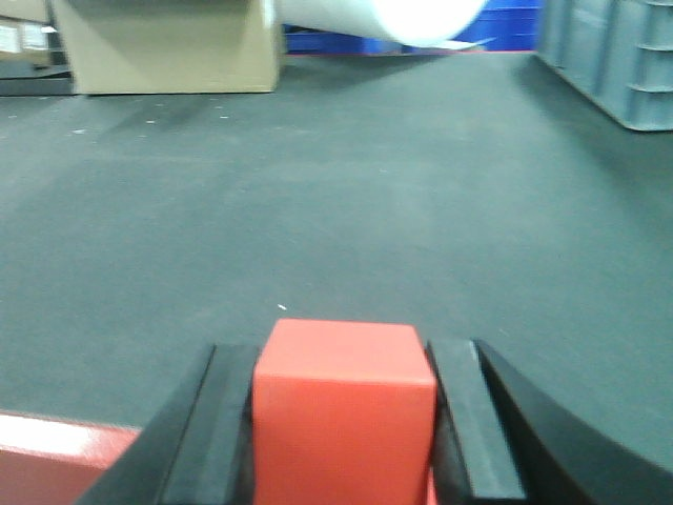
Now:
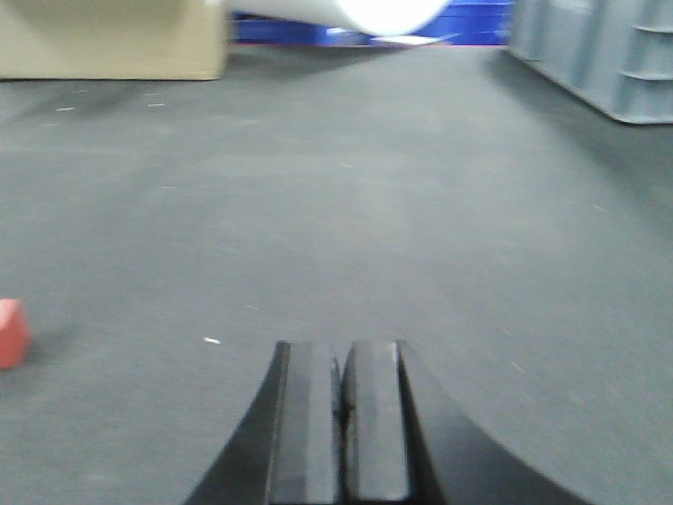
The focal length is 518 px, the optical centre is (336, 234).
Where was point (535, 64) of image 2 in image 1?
[560, 71]
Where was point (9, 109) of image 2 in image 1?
[106, 123]
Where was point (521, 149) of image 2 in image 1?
[535, 156]
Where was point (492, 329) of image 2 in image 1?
[489, 303]
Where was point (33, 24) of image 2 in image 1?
[120, 48]
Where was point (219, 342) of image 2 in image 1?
[287, 309]
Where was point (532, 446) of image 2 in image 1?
hidden
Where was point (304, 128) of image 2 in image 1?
[349, 137]
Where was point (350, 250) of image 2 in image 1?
[384, 243]
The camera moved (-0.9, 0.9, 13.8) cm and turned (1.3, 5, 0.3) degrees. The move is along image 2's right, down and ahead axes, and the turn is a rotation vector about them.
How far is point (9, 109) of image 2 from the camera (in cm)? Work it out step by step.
Same point in image 1: (106, 123)
Lens distortion: small
Corrected for the turn = (106, 123) rotated by (-1.3, -5, -0.3) degrees = (50, 132)
Parallax in x = 50 - 9 = 41 px
Pixels from centre = 50 - 336 = -286 px
Depth = (focal length * move right - pixels from centre * move ahead) / parallax = (518 * (-0.9) - (-286) * 13.8) / 41 = (-466.2 - (-3946.8)) / 41 = 3480.6 / 41 = 84.9 cm
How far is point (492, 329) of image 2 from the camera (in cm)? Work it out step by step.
Same point in image 1: (489, 303)
Lens distortion: small
Corrected for the turn = (489, 303) rotated by (-1.3, -5, -0.3) degrees = (442, 313)
Parallax in x = 442 - 492 = -50 px
Pixels from centre = 442 - 336 = 106 px
Depth = (focal length * move right - pixels from centre * move ahead) / parallax = (518 * (-0.9) - 106 * 13.8) / (-50) = (-466.2 - 1462.8) / (-50) = -1929 / (-50) = 38.6 cm
